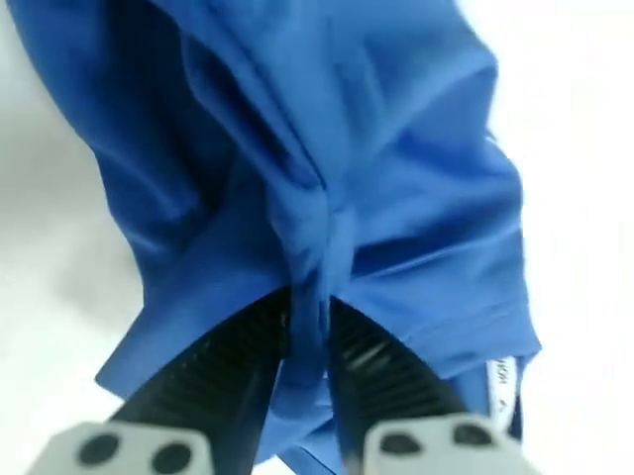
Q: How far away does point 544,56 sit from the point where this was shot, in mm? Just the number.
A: 164
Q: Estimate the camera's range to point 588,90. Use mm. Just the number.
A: 173
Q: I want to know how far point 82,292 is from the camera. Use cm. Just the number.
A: 15.9
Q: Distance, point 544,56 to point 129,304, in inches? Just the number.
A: 7.0
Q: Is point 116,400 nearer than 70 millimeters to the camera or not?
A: No
